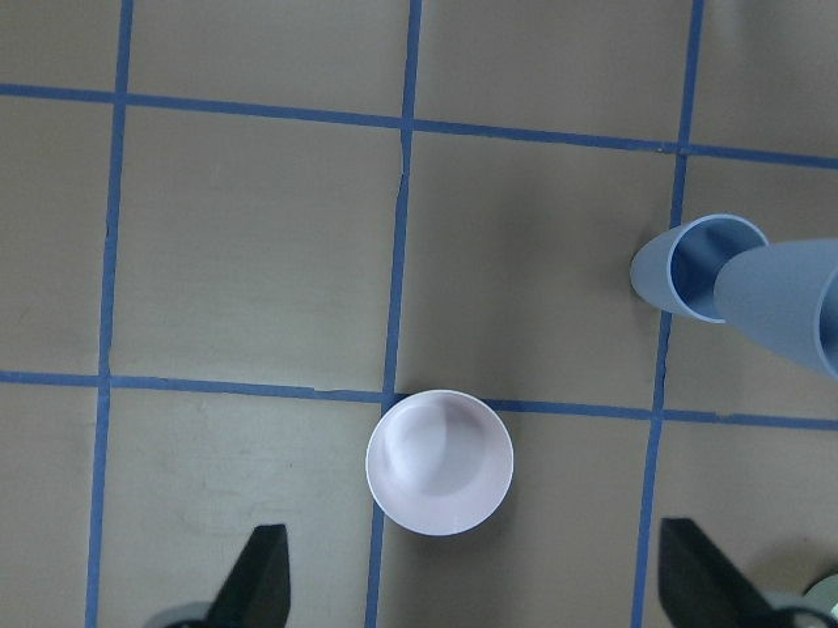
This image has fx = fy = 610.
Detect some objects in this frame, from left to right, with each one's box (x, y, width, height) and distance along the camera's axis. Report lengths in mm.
- white plate: [367, 390, 146, 145], 533 mm
- blue plastic cup: [630, 213, 139, 110], 535 mm
- blue plastic cup: [715, 239, 123, 139], 373 mm

